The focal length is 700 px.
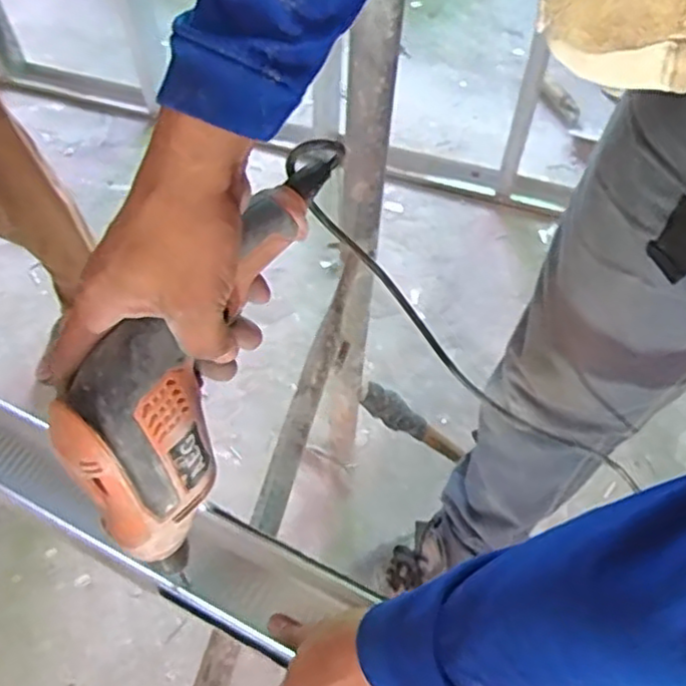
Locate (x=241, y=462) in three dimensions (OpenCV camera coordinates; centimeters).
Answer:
(-16.2, 19.1, 111.2)

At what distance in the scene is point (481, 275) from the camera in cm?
132.1

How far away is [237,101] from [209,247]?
2.68 inches

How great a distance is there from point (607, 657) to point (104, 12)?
1857mm

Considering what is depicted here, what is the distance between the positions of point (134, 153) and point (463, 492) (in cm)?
99.7

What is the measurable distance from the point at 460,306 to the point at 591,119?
579 mm

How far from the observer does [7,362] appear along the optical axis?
4.029 ft

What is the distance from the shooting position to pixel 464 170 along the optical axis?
1.485m

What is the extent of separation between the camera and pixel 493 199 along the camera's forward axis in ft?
4.674

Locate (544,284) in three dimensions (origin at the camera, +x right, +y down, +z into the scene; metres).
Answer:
(0.190, -0.055, 0.657)

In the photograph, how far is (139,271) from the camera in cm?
33.5

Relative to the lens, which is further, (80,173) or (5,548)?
(80,173)

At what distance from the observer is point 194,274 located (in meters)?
0.333

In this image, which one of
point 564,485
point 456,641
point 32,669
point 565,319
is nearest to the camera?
point 456,641

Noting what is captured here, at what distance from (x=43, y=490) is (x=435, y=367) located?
0.783 metres

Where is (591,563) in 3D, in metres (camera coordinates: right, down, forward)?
(0.104, 0.093, 0.293)

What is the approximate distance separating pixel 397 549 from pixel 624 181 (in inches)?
24.68

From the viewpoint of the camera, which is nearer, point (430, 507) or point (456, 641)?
point (456, 641)

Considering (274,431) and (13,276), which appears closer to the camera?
(274,431)

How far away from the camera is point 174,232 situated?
327 mm

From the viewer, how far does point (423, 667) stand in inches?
15.06

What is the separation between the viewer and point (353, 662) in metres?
0.439

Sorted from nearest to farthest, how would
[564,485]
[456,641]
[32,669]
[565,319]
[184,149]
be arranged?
[184,149] < [456,641] < [565,319] < [564,485] < [32,669]
